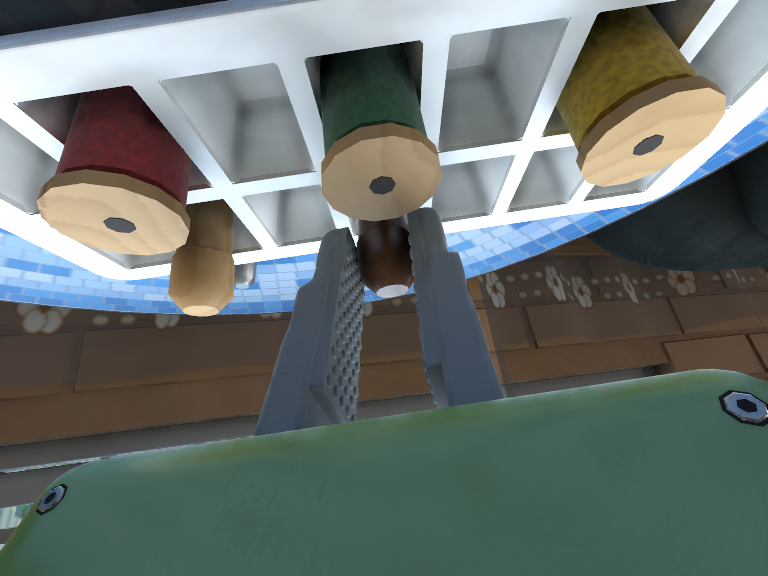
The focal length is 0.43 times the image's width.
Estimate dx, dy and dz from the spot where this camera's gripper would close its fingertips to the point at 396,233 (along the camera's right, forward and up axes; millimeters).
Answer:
(4, -21, -7)

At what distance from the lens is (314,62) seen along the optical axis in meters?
0.094

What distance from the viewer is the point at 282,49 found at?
79 mm

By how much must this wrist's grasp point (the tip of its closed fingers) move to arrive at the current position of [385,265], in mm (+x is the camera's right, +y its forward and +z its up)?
(0, -26, -19)

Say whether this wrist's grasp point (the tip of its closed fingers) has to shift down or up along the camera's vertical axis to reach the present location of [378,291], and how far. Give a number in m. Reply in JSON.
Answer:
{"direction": "down", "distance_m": 0.028}

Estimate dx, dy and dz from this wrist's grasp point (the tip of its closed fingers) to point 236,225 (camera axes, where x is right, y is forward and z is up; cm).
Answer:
(-7.0, 1.9, 0.3)

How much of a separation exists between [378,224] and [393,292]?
2.5cm

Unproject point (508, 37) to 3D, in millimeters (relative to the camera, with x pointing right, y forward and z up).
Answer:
(39, 109, 79)

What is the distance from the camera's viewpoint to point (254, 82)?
0.383 feet

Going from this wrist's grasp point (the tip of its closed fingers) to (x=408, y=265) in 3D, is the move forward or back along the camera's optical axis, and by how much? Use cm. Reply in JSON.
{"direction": "back", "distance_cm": 2.4}

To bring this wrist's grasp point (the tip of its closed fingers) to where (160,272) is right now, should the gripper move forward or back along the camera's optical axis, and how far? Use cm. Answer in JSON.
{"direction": "forward", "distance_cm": 2.2}

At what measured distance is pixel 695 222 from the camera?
346 millimetres

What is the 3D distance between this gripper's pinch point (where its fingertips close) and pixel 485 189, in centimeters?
5.2

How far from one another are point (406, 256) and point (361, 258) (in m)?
0.017

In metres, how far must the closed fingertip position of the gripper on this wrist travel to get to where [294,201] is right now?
0.050

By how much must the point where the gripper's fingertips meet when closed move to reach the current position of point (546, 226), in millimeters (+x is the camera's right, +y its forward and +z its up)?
(113, 97, 17)

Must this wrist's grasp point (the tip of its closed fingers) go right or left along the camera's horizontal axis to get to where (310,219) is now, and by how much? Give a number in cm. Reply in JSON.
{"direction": "left", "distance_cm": 3.5}

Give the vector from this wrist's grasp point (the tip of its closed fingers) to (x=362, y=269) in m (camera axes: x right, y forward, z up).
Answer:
(-0.008, -0.020, -0.020)

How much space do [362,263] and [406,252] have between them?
16 mm

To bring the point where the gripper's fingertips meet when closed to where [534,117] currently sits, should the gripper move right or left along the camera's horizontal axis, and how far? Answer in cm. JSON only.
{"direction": "right", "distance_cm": 4.7}
